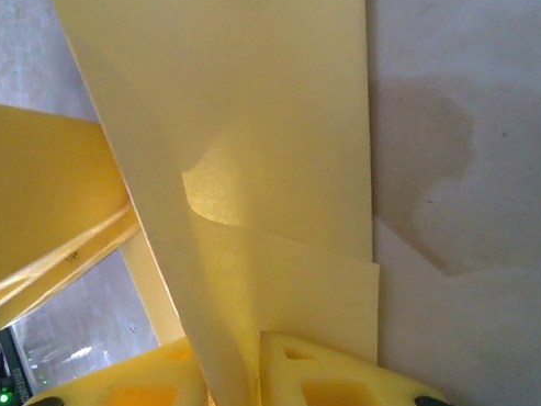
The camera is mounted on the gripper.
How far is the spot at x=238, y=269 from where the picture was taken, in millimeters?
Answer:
About 91 mm from the camera.
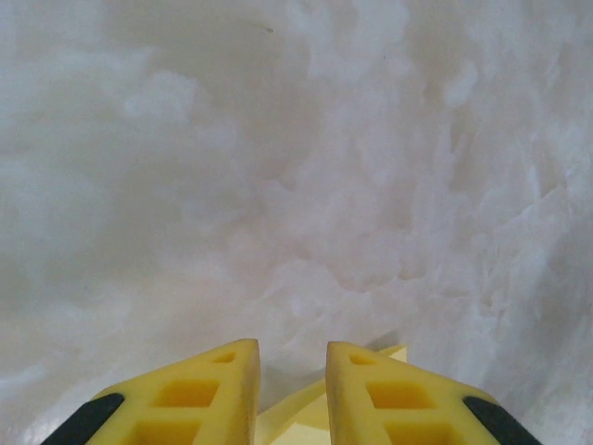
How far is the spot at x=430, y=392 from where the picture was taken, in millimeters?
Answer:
About 65 mm from the camera.
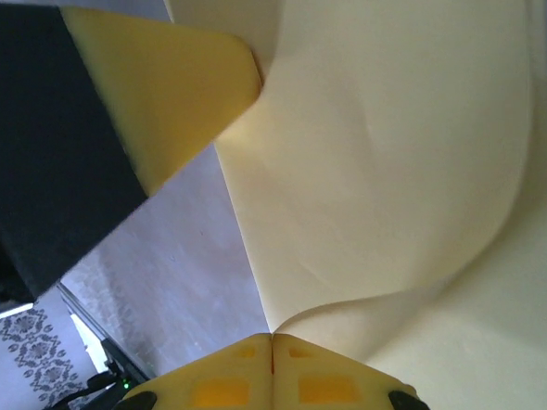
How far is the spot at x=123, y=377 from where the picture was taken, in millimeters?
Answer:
About 422 mm from the camera.
